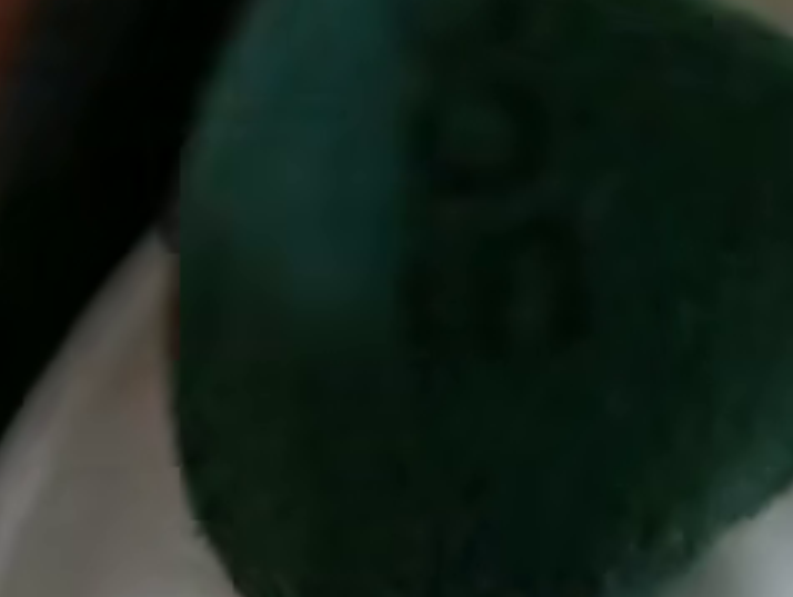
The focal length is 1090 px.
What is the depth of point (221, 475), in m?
0.075
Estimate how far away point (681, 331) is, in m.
0.075
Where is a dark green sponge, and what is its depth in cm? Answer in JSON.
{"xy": [588, 255], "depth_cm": 7.3}
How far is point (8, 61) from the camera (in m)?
0.102
